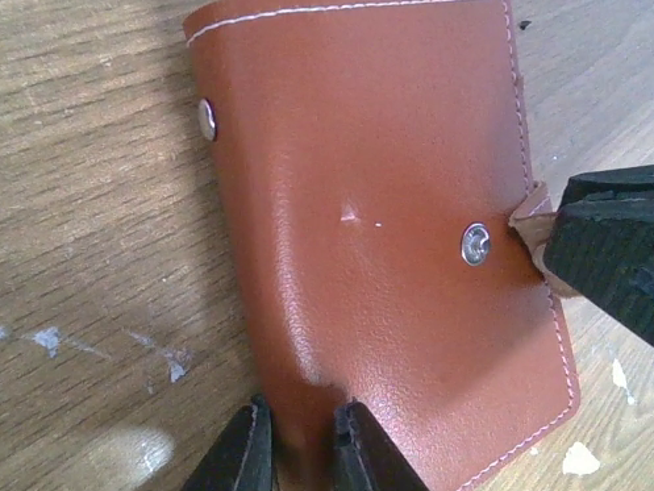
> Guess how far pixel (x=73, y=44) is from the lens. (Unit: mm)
Estimated at 77 mm.
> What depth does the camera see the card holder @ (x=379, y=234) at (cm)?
Close to 9.3 cm.
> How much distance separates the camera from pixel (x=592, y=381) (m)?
Estimated at 0.173 m.
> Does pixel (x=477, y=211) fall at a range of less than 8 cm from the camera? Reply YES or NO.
NO
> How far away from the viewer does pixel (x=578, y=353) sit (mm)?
Its depth is about 167 mm.
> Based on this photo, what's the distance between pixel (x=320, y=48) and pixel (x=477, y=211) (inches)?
Around 1.9 in, point to point.
